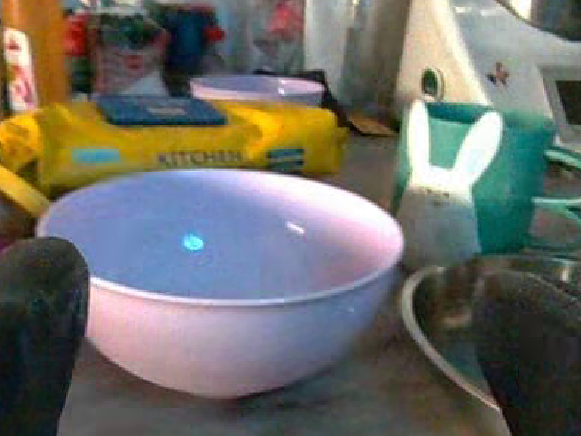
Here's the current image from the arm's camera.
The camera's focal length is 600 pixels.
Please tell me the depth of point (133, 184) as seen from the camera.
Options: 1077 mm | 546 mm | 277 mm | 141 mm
277 mm

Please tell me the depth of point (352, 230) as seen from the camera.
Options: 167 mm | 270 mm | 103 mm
270 mm

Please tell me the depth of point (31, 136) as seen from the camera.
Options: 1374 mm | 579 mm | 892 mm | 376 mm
376 mm

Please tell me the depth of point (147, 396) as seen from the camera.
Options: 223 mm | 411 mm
223 mm

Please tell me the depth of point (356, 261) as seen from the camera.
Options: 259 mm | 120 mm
259 mm

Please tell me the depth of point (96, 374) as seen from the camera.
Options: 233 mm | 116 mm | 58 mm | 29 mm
233 mm

